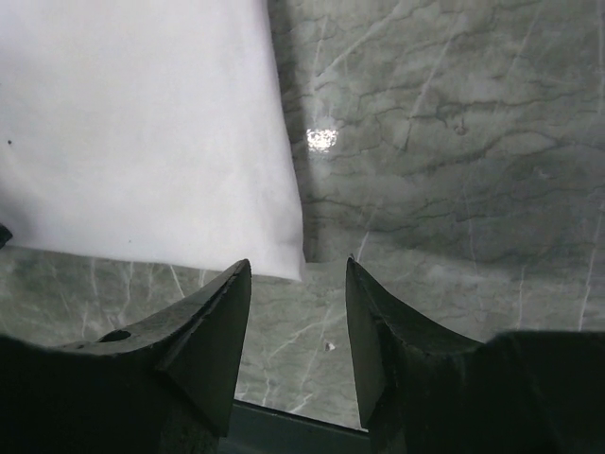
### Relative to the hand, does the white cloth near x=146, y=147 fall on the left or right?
left

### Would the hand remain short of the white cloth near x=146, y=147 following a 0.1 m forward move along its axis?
no

